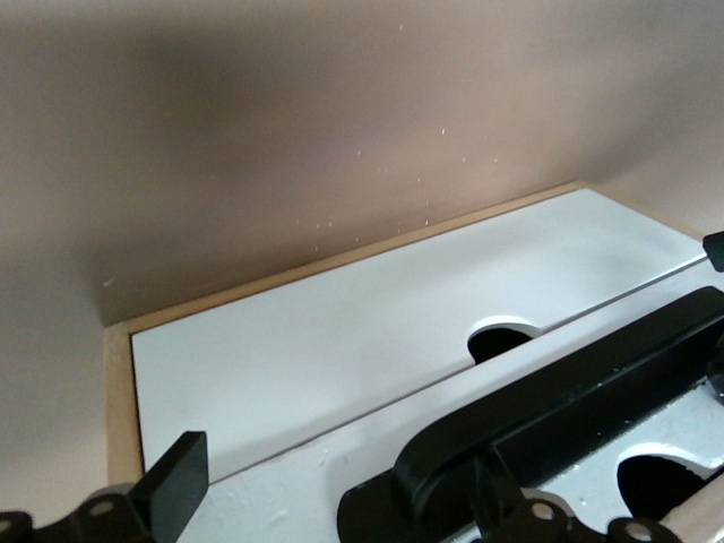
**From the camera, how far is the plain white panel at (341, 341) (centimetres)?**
23.3

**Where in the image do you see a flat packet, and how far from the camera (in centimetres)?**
not in view

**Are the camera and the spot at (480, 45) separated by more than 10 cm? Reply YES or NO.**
YES

